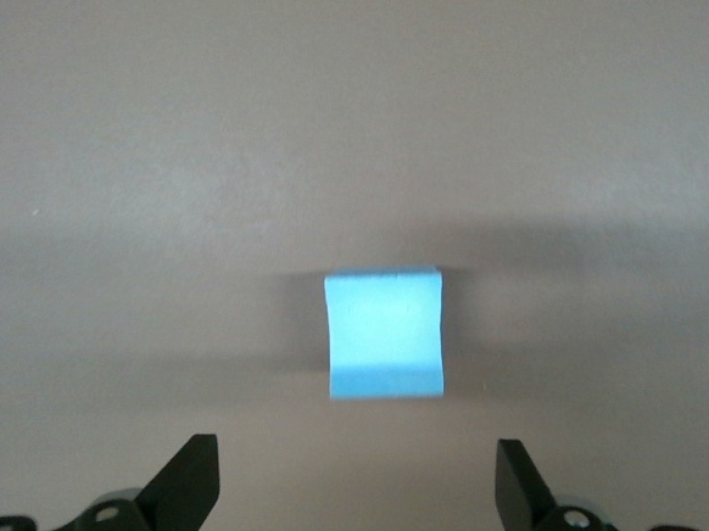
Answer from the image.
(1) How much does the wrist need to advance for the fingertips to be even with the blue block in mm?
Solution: 70
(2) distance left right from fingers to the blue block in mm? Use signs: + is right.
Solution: 7
